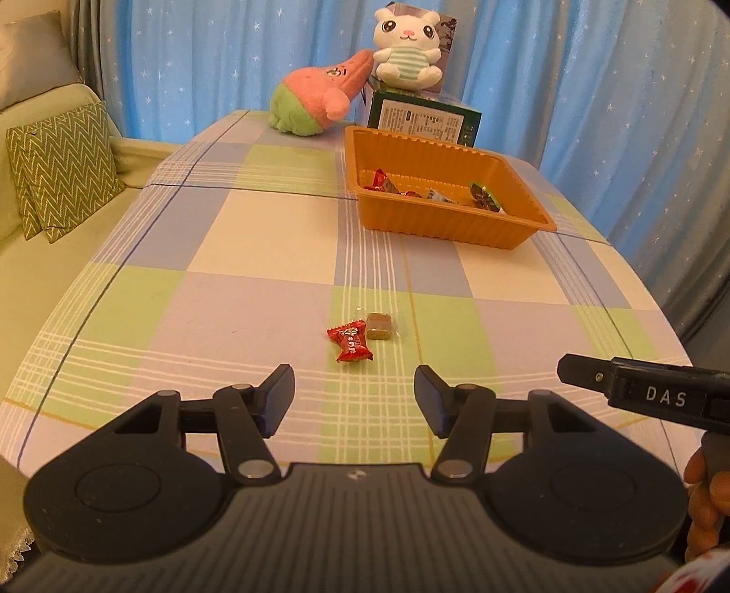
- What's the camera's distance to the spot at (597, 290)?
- approximately 15.8 inches
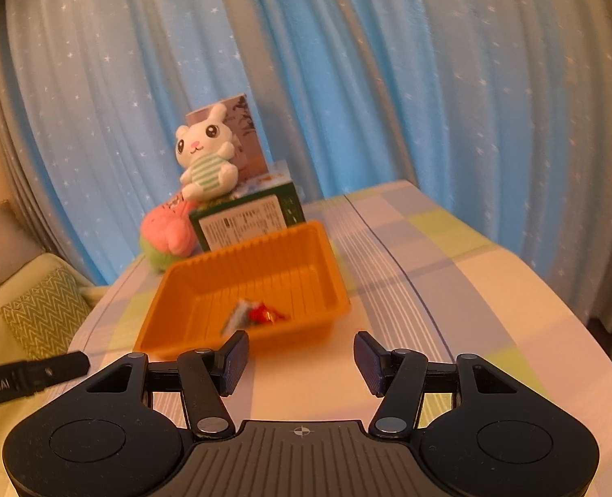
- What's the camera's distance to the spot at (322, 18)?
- approximately 24.9 inches
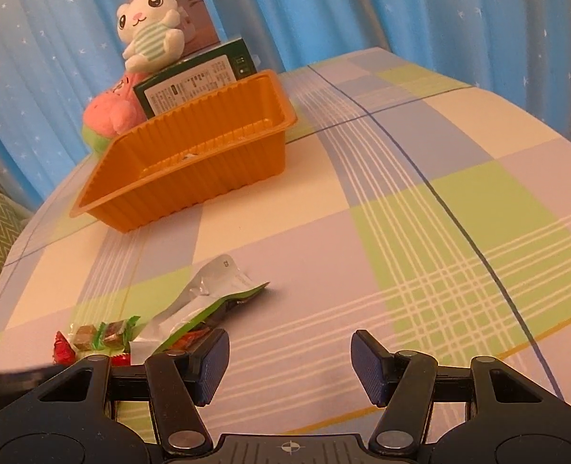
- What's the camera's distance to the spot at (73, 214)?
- approximately 13.8 inches
